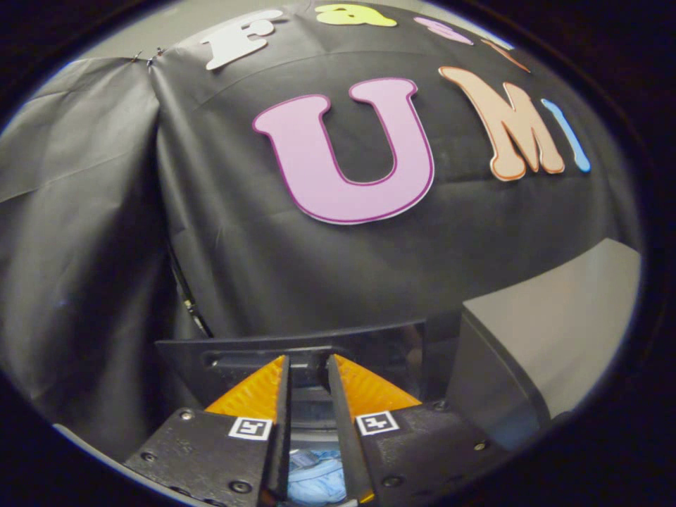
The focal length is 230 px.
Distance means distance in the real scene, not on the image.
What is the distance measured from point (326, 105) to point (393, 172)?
18.5 cm

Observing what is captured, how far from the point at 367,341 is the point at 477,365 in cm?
12.4

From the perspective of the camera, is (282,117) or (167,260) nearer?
(282,117)

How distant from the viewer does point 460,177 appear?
1.152 feet

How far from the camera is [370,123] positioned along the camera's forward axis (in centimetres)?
34.1

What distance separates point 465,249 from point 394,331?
0.284 metres

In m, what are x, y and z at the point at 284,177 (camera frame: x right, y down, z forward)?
(-0.093, -0.157, 0.386)

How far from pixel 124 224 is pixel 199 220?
160mm

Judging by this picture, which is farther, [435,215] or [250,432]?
[435,215]

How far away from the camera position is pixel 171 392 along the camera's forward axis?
0.904 ft

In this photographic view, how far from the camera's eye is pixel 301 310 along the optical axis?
1.420 feet

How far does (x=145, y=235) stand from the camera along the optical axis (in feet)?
1.119

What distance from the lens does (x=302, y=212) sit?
40.2 cm

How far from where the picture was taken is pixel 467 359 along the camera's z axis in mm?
198

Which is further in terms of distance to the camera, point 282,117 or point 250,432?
point 282,117

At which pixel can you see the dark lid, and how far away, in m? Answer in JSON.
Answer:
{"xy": [248, 355], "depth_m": 0.205}

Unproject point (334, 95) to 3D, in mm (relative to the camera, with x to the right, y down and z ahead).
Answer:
(7, -331, 325)

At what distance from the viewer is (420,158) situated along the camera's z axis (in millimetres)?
348
